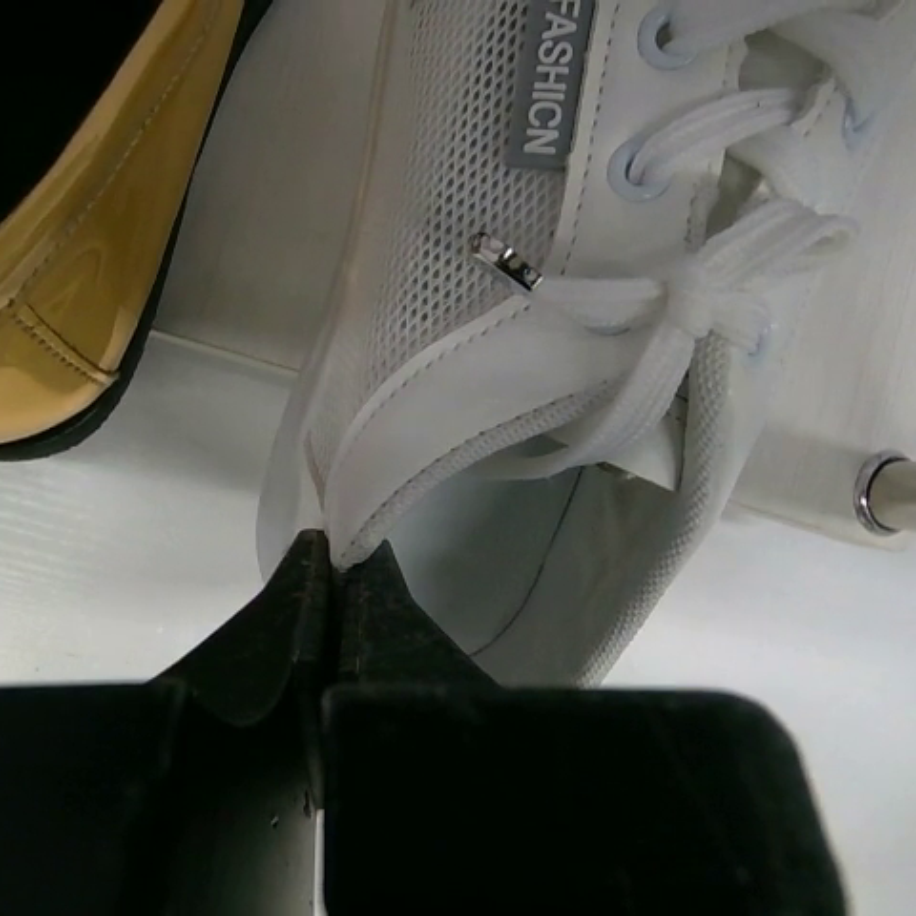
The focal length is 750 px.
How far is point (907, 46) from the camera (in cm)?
12.3
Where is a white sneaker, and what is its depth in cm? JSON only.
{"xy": [523, 287], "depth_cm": 12.0}
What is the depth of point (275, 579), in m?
0.113
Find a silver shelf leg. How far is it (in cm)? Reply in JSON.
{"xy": [915, 493], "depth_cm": 24.6}
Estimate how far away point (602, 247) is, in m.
0.121
